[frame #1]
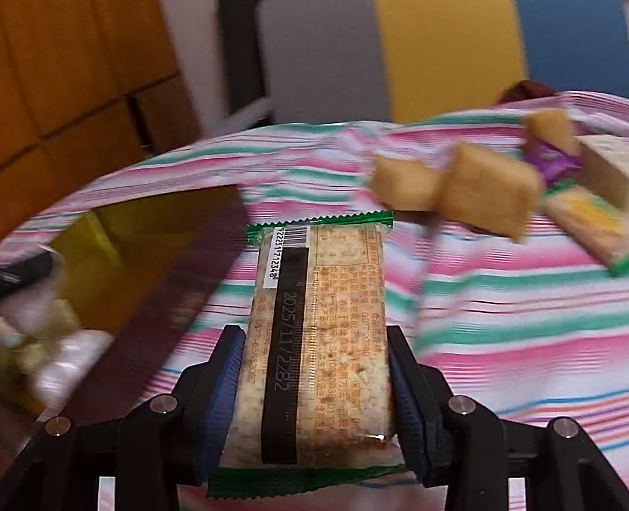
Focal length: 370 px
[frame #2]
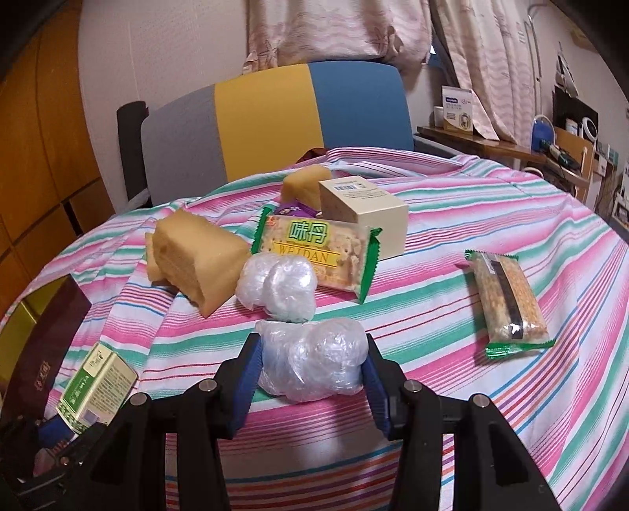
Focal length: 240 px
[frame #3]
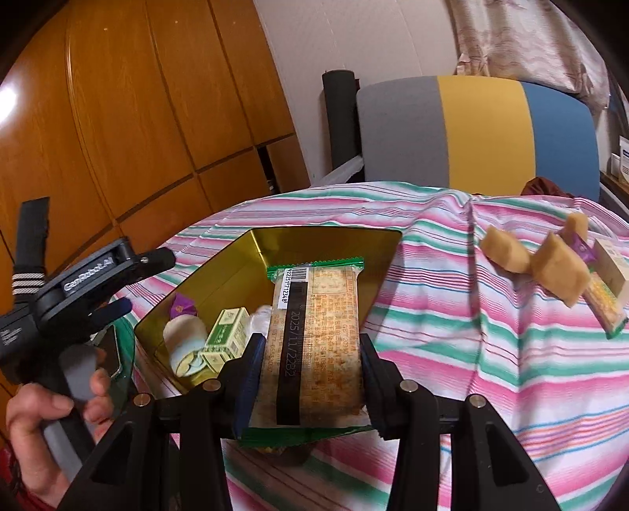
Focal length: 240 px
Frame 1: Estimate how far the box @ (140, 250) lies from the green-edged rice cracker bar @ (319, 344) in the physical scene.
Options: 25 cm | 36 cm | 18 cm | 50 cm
36 cm
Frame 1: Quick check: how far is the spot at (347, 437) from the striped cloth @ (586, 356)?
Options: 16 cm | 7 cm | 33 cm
16 cm
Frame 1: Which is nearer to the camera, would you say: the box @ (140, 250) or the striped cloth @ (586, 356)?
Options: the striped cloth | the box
the striped cloth
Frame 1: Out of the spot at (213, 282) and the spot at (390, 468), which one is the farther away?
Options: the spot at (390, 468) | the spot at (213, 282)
the spot at (213, 282)
